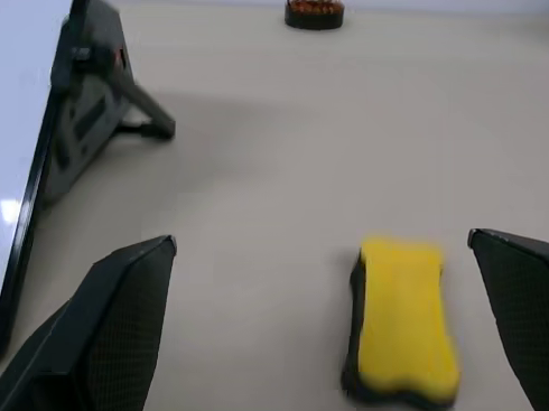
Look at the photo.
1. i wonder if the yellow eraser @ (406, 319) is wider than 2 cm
Yes
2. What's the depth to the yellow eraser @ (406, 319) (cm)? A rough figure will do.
Roughly 18 cm.
